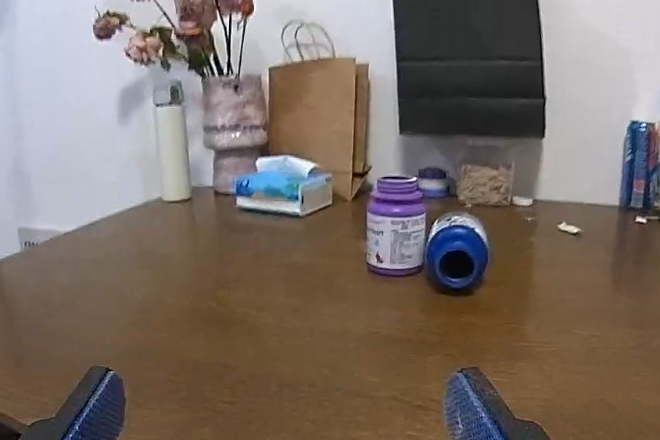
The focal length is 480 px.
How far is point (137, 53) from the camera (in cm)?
83.1
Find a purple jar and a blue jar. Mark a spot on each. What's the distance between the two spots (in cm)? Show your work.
Purple jar: pixel (396, 236), depth ≈ 47.9 cm
Blue jar: pixel (457, 252), depth ≈ 44.6 cm
Difference in the image plane ≈ 5.6 cm
Depth difference = 47.9 - 44.6 = 3.3 cm
Straight-line distance = √(difference in the image plane² + depth difference²) = √(5.6² + 3.3²) = 6.5 cm
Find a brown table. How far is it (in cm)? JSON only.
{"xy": [262, 334], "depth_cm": 39.1}
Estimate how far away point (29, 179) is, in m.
1.36
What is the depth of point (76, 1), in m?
1.11
